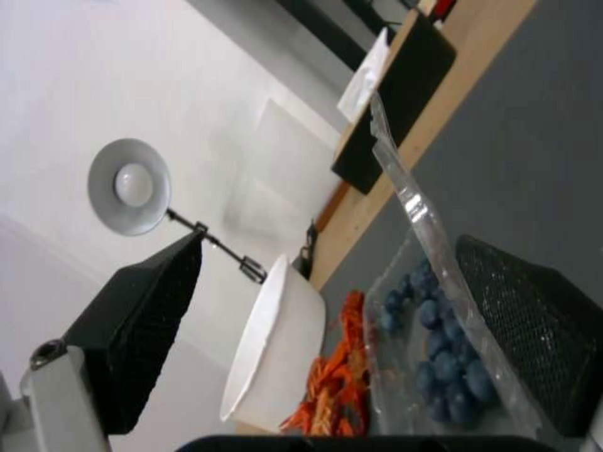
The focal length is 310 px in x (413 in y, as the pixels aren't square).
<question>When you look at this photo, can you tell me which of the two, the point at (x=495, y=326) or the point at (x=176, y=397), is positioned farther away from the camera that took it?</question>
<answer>point at (x=176, y=397)</answer>
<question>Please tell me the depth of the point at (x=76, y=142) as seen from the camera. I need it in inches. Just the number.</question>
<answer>33.5</answer>
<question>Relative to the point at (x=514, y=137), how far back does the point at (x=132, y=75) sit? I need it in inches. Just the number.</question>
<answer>17.9</answer>
